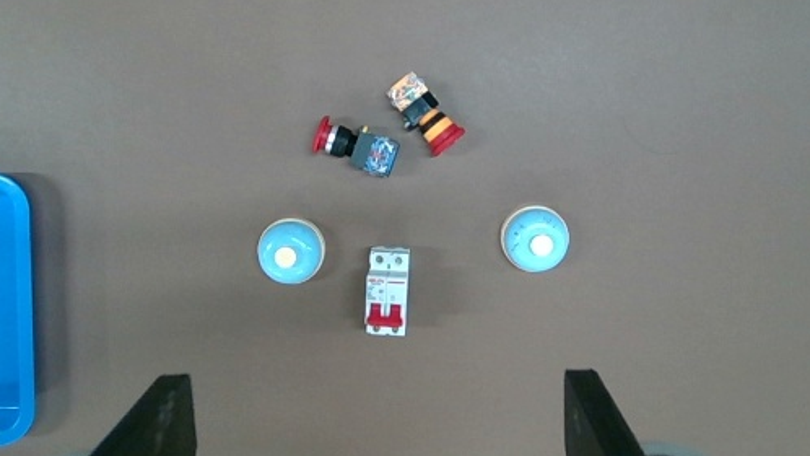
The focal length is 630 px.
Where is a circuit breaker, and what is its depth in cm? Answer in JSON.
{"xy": [386, 292], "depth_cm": 55.3}
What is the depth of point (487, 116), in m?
0.608
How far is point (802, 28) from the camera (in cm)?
59.7
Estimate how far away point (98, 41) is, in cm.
61.2
